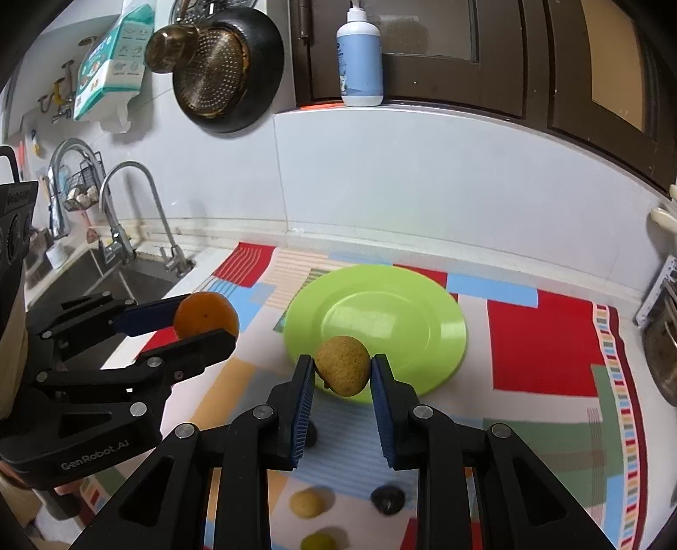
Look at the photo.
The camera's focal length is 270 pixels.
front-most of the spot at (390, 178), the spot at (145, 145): The spot at (390, 178)
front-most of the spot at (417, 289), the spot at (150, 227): The spot at (417, 289)
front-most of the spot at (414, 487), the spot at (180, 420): The spot at (414, 487)
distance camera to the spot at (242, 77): 0.269m
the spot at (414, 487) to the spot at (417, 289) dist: 0.251m
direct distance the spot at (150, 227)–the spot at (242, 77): 0.514m
